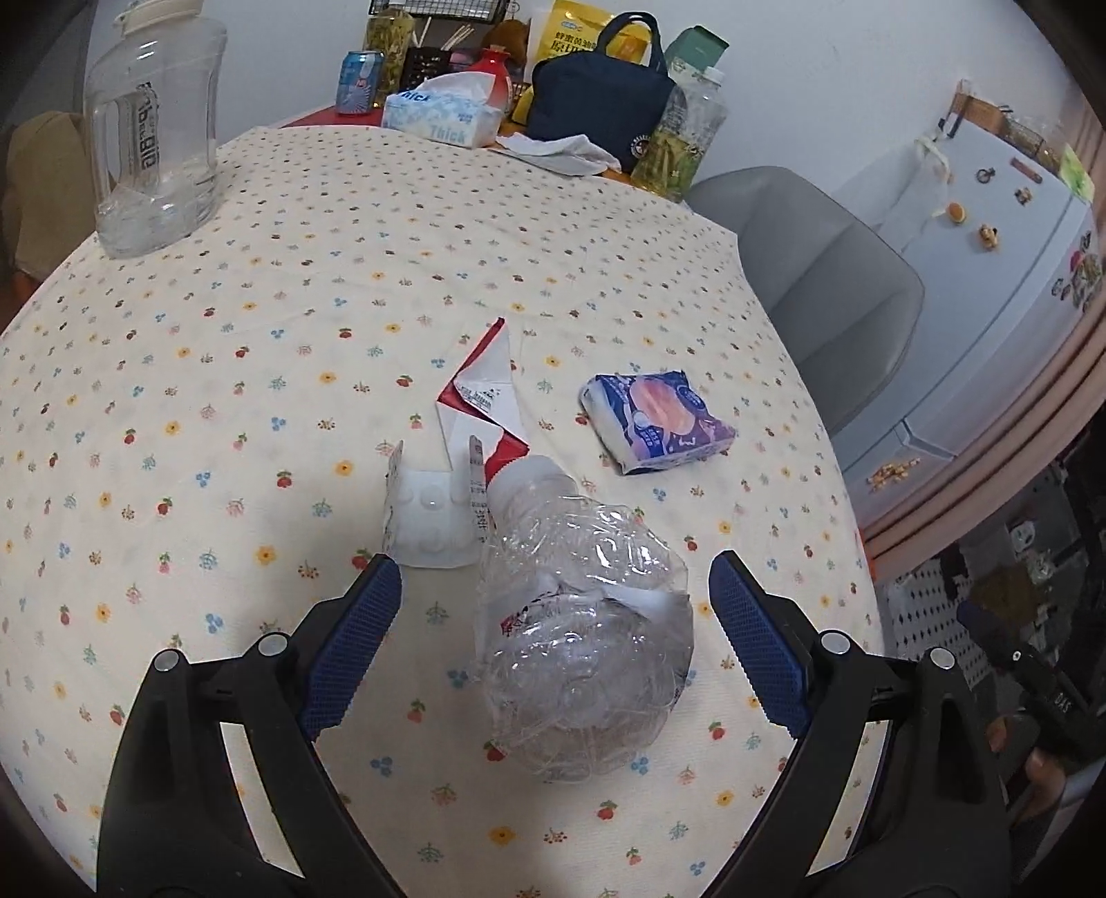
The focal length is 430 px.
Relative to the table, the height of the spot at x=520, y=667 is 2.9 centimetres.
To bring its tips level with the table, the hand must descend 2.9 centimetres.
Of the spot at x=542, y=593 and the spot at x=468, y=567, the spot at x=468, y=567 is lower.
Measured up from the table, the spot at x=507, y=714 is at 2.0 centimetres.
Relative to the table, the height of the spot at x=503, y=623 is 3.0 centimetres.
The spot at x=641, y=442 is 1.9 centimetres above the table.
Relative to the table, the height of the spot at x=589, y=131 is 4.6 centimetres.
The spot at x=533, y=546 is 3.7 centimetres above the table.
